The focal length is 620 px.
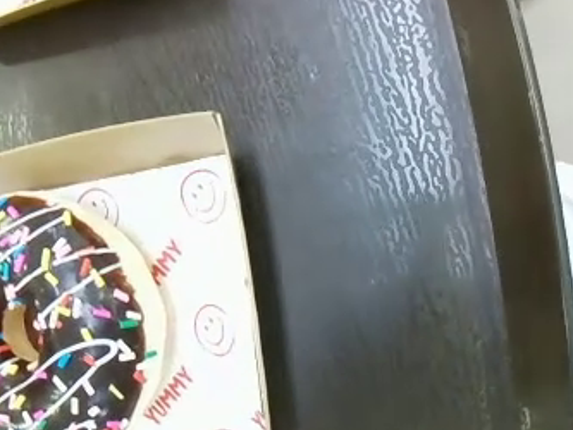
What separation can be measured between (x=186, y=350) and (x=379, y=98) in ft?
0.332

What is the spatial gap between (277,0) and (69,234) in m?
0.102

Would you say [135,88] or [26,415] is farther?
[135,88]

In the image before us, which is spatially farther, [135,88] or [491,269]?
[135,88]

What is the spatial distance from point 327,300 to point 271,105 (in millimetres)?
66

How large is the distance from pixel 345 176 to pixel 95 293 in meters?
0.086

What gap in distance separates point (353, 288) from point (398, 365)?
0.029 metres

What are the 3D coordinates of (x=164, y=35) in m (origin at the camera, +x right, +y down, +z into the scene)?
(-0.043, -0.064, 0.213)

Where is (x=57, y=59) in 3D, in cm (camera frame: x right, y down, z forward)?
(-8.7, -6.2, 22.5)

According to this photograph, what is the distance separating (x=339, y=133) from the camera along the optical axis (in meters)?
0.198

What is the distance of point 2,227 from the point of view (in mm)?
192

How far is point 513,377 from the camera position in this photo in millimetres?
184

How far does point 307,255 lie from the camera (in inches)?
7.93

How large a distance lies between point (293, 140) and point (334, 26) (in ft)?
0.131

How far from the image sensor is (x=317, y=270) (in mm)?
201

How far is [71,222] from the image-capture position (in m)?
0.190

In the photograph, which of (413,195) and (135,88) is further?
(135,88)

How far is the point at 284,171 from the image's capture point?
203mm

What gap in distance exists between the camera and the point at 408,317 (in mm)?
193

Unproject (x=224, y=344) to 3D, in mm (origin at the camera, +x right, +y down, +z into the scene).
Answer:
(-20, 41, 193)

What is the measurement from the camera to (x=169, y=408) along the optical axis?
199 mm
